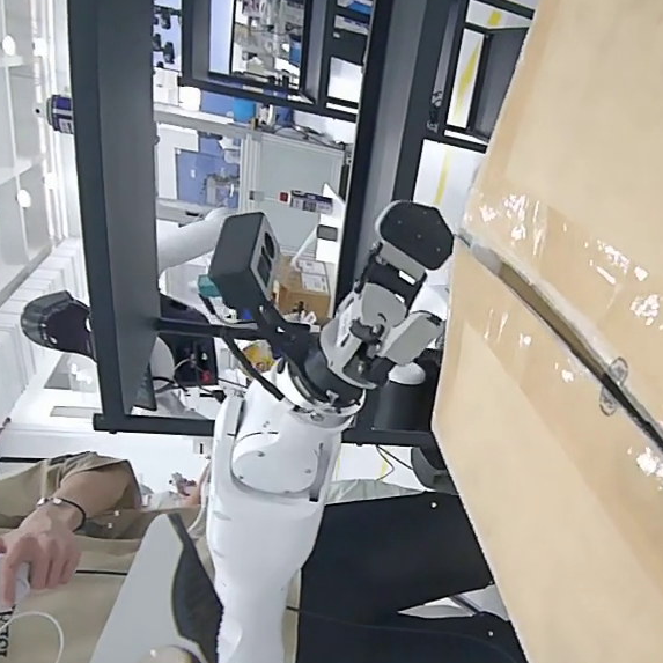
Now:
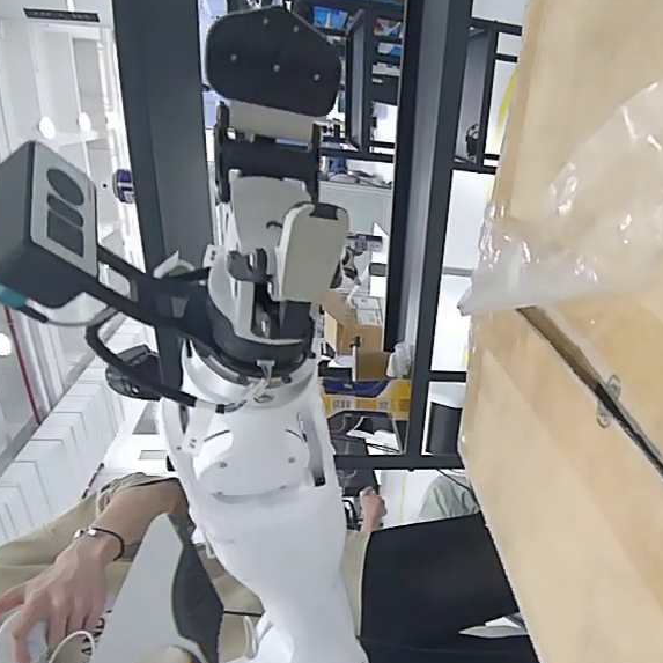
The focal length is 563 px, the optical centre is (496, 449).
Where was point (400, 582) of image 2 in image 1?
[352, 558]
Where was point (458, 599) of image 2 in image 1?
[403, 578]
